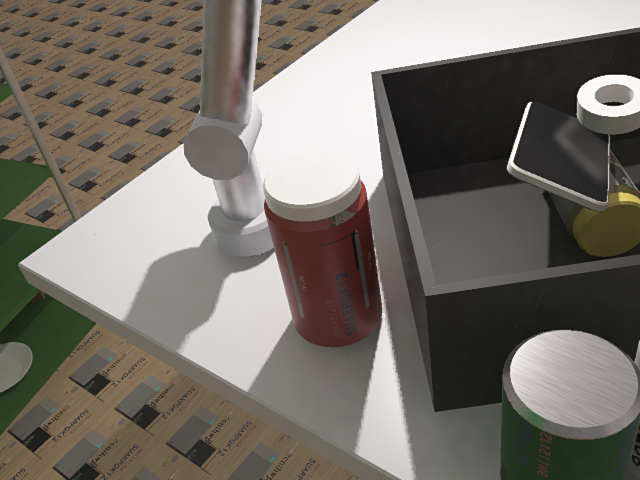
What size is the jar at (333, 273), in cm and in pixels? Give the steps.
True span ≈ 15.7 cm
Edge pixels: (303, 152), (351, 343)
Span in pixels = sqrt((351 - 303)^2 + (343 - 152)^2) = 197 px
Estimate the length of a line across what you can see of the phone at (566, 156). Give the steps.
True span ≈ 7.5 cm
Edge pixels: (517, 136), (608, 174)
Span in pixels = sqrt((608 - 517)^2 + (174 - 136)^2) = 99 px
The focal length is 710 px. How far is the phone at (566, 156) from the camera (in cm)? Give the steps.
Depth = focal length * true span / span in pixels = 710 * 7.5 / 99 = 53.8 cm
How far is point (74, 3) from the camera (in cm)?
323.4
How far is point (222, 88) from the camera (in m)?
0.57
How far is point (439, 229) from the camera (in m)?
0.66
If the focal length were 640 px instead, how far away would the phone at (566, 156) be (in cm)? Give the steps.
Depth = focal length * true span / span in pixels = 640 * 7.5 / 99 = 48.5 cm
